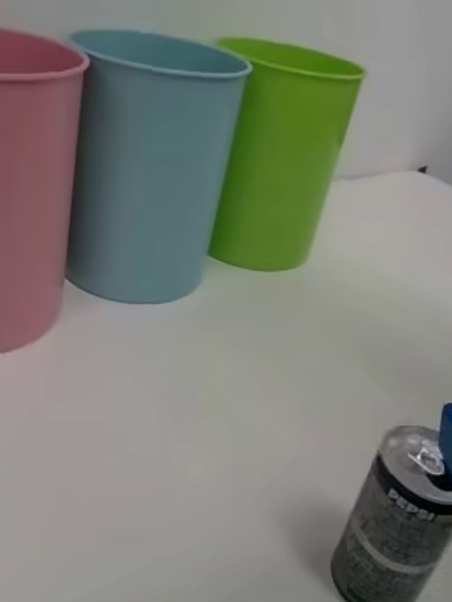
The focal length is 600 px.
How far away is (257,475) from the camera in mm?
425

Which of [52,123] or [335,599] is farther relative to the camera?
[52,123]

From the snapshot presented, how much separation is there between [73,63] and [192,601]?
0.380 meters

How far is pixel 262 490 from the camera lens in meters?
0.416

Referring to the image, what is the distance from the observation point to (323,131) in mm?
596

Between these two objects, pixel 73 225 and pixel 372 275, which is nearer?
pixel 73 225

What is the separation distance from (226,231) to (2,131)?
313 mm

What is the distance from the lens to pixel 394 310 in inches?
25.85

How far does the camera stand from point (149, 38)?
0.576m

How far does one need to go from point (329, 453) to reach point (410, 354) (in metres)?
0.180

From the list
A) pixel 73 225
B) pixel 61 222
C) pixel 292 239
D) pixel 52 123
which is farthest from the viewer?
pixel 292 239

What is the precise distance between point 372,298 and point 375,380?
15.0 centimetres

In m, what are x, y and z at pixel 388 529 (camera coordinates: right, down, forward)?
(0.084, 0.117, 0.316)

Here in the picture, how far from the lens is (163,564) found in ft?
1.168

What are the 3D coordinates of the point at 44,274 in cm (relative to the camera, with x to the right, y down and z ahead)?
(-14.4, -2.2, 47.5)

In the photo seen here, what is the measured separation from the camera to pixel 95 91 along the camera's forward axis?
1.539 feet

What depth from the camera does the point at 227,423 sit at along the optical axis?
46.4 cm

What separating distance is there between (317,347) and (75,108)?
305 mm

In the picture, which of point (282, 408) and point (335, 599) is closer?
point (335, 599)

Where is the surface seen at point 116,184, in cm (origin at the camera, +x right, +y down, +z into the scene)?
(-9.4, -10.0, 50.7)

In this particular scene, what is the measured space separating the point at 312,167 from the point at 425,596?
1.322 feet

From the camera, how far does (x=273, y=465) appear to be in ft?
1.432

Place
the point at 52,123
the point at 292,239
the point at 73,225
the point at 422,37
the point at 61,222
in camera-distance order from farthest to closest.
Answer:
the point at 422,37 > the point at 292,239 > the point at 73,225 > the point at 61,222 > the point at 52,123
